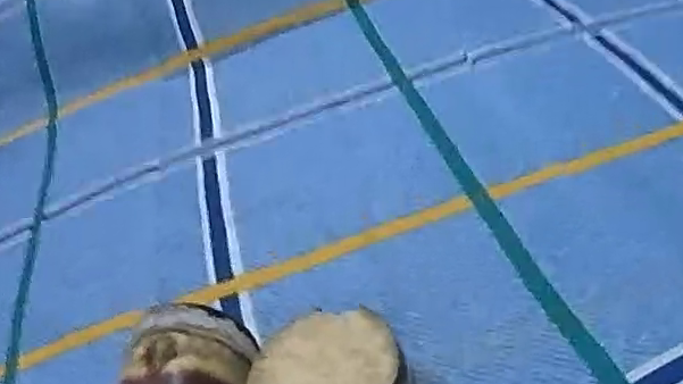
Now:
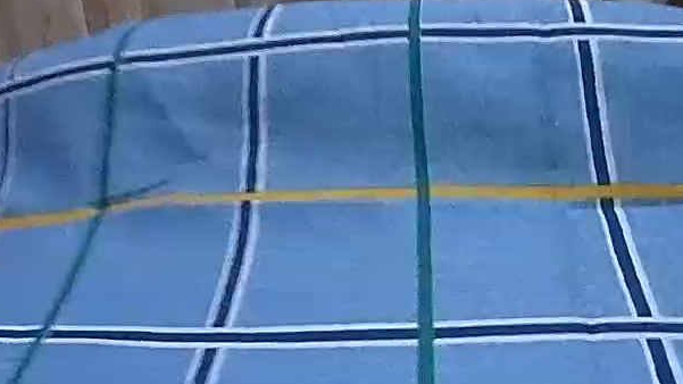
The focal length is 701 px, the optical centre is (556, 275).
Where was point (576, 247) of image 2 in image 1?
[165, 108]
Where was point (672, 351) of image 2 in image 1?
[223, 160]
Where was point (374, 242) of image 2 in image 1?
[14, 170]
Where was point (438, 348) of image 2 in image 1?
[43, 230]
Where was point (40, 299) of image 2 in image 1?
out of view
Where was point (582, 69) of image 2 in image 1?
out of view
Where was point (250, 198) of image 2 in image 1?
out of view
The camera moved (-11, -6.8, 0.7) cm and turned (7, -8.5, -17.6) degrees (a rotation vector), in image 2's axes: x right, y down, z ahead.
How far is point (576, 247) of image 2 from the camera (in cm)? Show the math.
Same point in image 1: (165, 108)
Lens distortion: too large to triangulate
Depth by eye ≈ 28.0 cm
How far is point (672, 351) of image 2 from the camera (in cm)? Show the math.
Same point in image 1: (223, 160)
Lens distortion: too large to triangulate
Depth by eye ≈ 24.0 cm
